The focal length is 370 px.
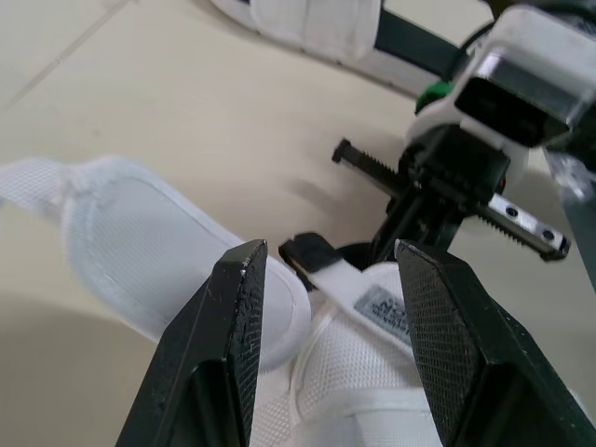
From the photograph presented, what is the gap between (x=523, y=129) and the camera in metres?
0.149

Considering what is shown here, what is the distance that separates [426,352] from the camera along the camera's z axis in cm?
8.0

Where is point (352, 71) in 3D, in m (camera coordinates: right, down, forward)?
(0.049, -0.138, 0.335)

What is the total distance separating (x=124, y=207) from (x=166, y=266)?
18 mm

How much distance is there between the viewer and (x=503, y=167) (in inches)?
6.75

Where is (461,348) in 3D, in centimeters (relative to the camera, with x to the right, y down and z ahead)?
(2.8, 2.2, 6.4)

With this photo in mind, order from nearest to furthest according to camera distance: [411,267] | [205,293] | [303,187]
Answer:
[205,293], [411,267], [303,187]

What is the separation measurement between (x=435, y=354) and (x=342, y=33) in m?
0.299

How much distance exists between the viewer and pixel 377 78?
33.6 centimetres

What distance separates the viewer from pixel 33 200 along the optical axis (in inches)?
3.22

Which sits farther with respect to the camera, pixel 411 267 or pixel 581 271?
pixel 581 271

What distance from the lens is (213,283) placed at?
7.1cm

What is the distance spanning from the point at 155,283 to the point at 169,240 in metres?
0.012

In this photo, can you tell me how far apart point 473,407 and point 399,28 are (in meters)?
0.368

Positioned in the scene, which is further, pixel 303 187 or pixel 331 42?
pixel 331 42

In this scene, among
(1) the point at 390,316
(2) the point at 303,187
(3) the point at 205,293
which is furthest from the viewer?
(2) the point at 303,187

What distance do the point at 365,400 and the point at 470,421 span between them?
5.1cm

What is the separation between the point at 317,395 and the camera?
116 millimetres

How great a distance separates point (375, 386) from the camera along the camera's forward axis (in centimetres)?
11.2

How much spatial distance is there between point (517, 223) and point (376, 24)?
214 millimetres

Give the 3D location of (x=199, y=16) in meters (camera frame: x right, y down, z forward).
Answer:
(-0.084, -0.174, 0.307)

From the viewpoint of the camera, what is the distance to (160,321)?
0.087 m

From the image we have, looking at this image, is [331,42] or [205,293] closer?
[205,293]
